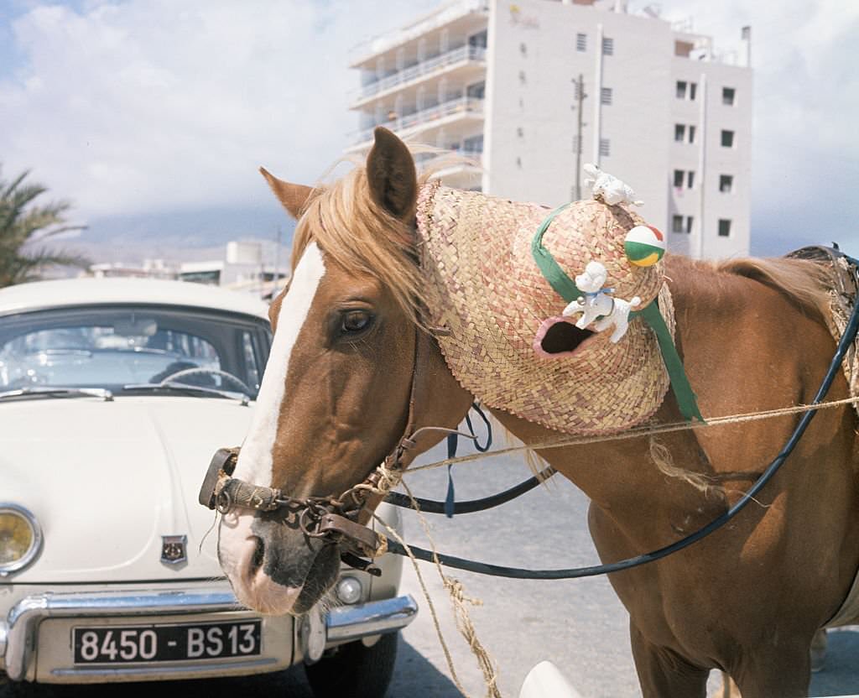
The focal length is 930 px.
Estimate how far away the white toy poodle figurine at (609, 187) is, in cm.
203.9
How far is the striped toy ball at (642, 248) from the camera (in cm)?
194.1
